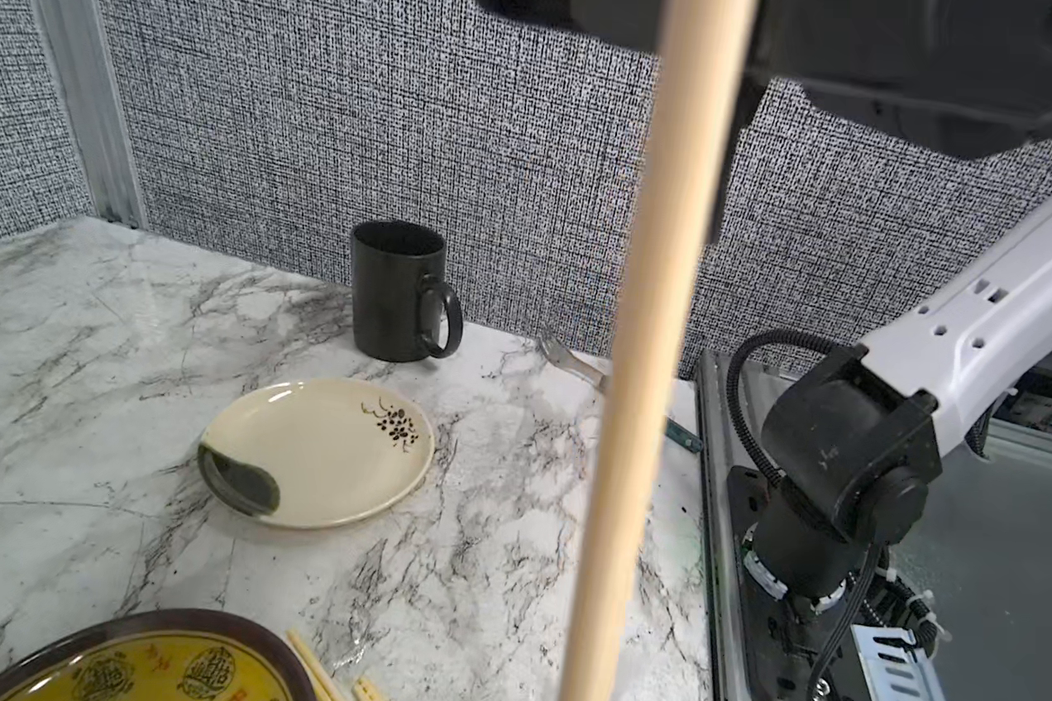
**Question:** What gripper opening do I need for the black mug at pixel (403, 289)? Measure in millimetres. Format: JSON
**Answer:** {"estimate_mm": 87}

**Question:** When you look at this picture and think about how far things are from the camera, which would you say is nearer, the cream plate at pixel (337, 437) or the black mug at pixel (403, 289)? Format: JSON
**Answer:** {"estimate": "cream plate"}

